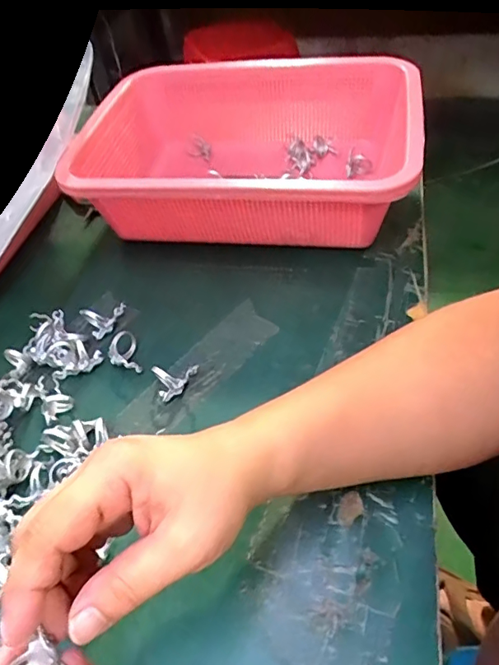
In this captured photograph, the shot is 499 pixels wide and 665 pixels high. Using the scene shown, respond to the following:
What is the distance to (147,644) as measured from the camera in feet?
0.867

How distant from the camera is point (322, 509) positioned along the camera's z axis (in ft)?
0.988

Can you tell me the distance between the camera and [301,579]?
0.908 feet

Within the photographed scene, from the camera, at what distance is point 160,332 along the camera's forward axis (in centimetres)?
40.9

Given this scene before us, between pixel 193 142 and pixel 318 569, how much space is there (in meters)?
0.443

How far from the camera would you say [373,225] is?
1.332 feet

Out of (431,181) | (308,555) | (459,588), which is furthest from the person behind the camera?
(431,181)

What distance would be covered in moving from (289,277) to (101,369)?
0.566 ft

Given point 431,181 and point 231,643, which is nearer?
point 231,643

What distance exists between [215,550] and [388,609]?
0.115 metres

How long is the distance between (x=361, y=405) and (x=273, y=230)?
212mm

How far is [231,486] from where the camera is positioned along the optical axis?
22.2 cm

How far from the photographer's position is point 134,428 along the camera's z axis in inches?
13.91

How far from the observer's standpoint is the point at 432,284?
146.5cm

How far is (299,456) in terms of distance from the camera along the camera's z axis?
0.803 feet

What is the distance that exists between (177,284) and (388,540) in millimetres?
266

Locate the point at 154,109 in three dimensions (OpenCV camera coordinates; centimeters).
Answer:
(-10.0, -23.5, 52.5)

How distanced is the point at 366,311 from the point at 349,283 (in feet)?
0.113

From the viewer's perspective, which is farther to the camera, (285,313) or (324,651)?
(285,313)

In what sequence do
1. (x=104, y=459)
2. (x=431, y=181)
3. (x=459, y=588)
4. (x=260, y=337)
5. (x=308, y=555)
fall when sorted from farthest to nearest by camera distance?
1. (x=431, y=181)
2. (x=459, y=588)
3. (x=260, y=337)
4. (x=308, y=555)
5. (x=104, y=459)

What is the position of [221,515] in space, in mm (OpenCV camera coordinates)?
(-12, 79, 214)

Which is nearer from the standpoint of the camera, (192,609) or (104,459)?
(104,459)

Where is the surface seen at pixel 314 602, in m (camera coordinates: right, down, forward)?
(0.035, 0.145, 0.269)
